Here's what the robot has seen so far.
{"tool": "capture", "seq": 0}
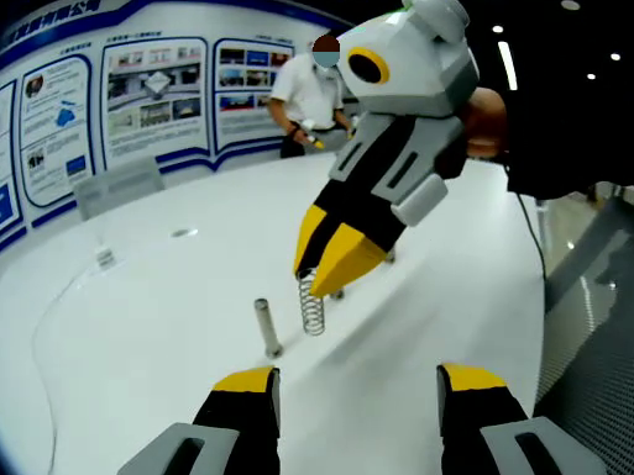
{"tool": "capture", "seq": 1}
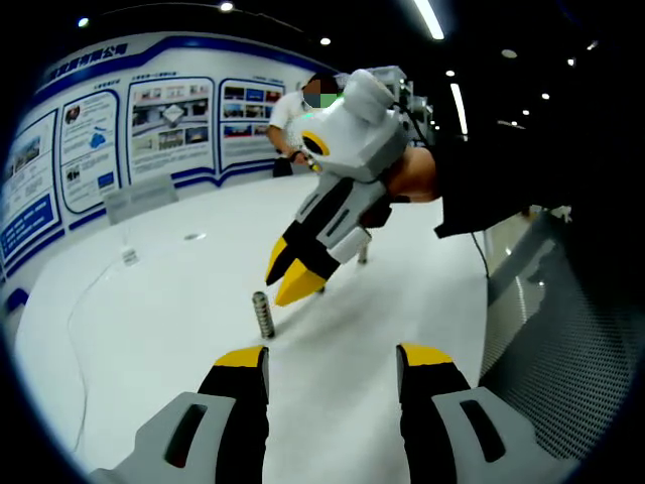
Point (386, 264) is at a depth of thirty-six centimetres.
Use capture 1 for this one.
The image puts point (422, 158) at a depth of seventeen centimetres.
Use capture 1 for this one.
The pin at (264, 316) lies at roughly twenty centimetres from the camera.
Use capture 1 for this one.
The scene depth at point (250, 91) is one hundred ninety-one centimetres.
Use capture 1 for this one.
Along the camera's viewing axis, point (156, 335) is nineteen centimetres out.
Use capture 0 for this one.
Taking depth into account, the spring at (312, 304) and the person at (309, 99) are one hundred fifty-three centimetres apart.
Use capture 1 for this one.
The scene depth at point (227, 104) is one hundred seventy-eight centimetres.
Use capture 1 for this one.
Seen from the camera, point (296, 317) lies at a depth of twenty-five centimetres.
